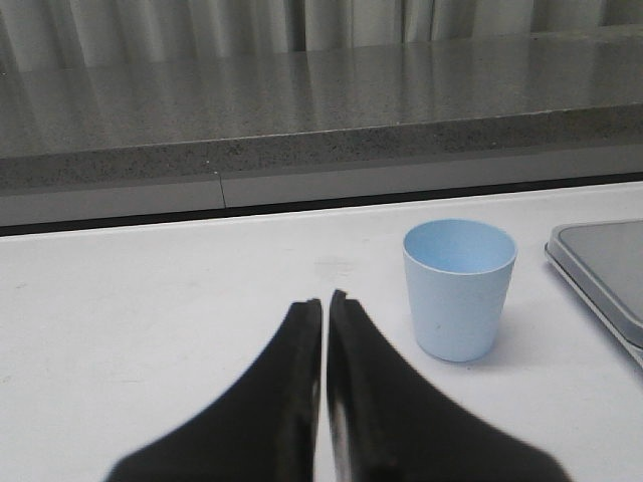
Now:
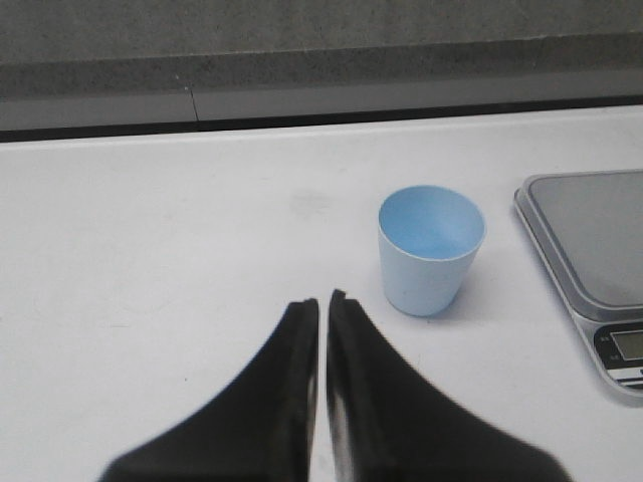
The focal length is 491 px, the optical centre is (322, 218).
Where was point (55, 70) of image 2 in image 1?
[97, 159]
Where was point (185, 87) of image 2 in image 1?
[215, 172]
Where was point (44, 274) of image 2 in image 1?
[61, 336]
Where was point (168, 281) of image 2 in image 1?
[186, 338]
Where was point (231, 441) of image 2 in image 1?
on the gripper
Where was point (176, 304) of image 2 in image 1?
[193, 358]
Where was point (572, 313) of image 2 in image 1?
[629, 349]
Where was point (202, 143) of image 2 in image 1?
[228, 224]
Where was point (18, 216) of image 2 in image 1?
[43, 288]
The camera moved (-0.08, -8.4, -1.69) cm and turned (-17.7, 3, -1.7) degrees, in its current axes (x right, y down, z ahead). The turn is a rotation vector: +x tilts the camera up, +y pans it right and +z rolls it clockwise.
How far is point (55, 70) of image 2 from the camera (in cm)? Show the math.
Same point in image 1: (97, 159)
Lens distortion: small
Without the rotation = (97, 159) rotated by (17.7, -3, 1.7) degrees = (46, -19)
Disparity in y = -19 − 70 = -89 px
Pixels from centre = -19 − 218 = -237 px
Depth = (focal length × move down − pixels from centre × move ahead) / disparity = (491 × (-8.4) − (-237) × (-1.69)) / (-89) = (-4124.4 − 400.53) / (-89) = -4524.93 / (-89) = 50.8 cm
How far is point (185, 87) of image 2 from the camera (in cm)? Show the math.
Same point in image 1: (215, 172)
Lens distortion: small
Without the rotation = (215, 172) rotated by (17.7, -3, 1.7) degrees = (181, 3)
Disparity in y = 3 − 87 = -84 px
Pixels from centre = 3 − 218 = -215 px
Depth = (focal length × move down − pixels from centre × move ahead) / disparity = (491 × (-8.4) − (-215) × (-1.69)) / (-84) = (-4124.4 − 363.35) / (-84) = -4487.75 / (-84) = 53.4 cm
